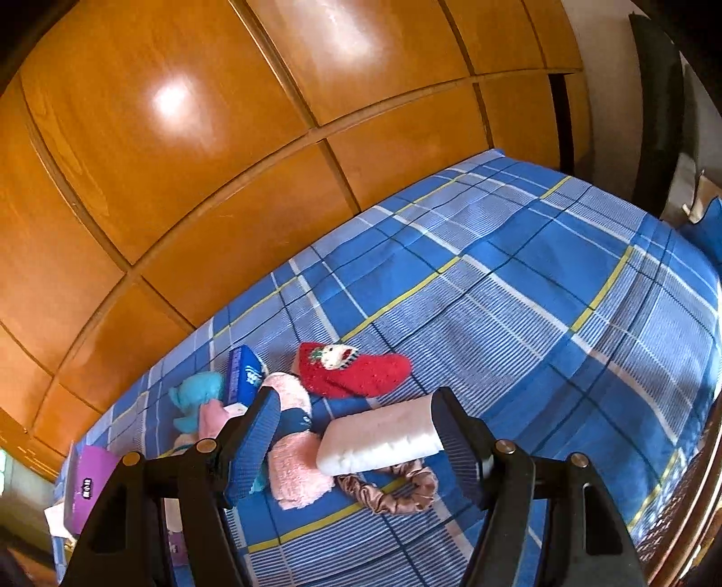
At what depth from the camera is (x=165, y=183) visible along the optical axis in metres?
0.316

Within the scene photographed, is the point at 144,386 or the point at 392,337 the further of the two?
the point at 144,386

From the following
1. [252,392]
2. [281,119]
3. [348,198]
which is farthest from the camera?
[348,198]

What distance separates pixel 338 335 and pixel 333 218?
0.266 meters

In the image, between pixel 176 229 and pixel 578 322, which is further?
pixel 176 229

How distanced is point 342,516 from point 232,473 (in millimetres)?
155

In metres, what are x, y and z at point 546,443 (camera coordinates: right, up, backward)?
(0.136, -0.091, -0.147)

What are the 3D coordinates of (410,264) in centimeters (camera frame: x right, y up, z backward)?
(6.9, 6.2, -33.0)

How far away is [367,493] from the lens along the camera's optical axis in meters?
0.164

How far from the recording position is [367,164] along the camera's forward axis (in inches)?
17.45

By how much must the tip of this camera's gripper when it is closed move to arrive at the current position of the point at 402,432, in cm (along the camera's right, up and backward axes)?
(2.9, -3.8, -3.5)

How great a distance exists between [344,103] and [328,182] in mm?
147

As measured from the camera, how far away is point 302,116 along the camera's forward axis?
35.2cm

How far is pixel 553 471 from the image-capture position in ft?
0.196

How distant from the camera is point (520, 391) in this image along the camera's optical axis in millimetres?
183

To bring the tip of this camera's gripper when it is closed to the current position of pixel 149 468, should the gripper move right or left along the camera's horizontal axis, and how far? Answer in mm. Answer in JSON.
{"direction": "left", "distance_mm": 67}

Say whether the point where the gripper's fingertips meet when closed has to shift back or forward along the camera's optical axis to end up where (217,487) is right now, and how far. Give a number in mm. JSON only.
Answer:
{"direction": "back", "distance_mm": 70}

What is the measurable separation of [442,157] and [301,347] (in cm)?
48.4

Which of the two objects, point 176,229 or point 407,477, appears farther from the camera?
point 176,229

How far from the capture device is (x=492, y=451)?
0.070m

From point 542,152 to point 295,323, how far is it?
83.8 centimetres

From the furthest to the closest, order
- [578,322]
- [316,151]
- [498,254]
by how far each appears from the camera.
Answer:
1. [316,151]
2. [498,254]
3. [578,322]

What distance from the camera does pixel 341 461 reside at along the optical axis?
0.537ft

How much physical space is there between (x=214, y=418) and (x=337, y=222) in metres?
0.390

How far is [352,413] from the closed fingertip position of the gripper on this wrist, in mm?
118

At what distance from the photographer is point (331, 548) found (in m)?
0.156

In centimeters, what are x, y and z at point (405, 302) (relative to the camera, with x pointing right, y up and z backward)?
(5.5, 1.4, -29.4)
